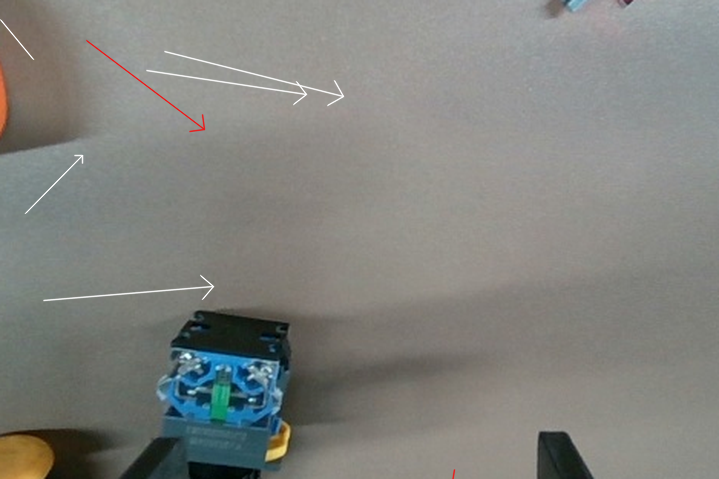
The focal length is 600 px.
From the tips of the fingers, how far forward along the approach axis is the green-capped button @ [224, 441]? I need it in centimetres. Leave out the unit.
2
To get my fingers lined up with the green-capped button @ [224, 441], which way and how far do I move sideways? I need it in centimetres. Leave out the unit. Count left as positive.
+5
